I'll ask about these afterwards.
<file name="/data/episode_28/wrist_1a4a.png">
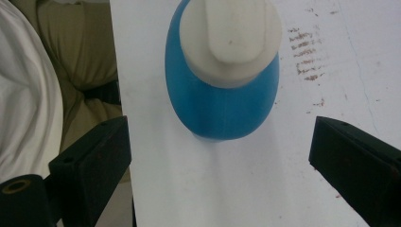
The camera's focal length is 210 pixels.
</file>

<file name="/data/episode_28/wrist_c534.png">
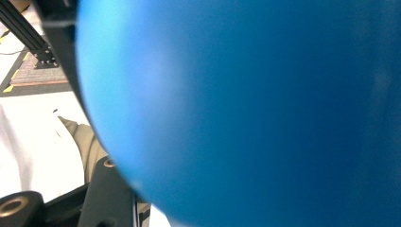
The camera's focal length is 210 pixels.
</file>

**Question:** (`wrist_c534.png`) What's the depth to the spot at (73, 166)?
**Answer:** 34.1 cm

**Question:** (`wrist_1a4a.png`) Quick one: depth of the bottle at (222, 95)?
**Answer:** 7.8 cm

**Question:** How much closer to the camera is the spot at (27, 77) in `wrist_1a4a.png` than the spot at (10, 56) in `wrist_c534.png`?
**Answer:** 111.1 cm

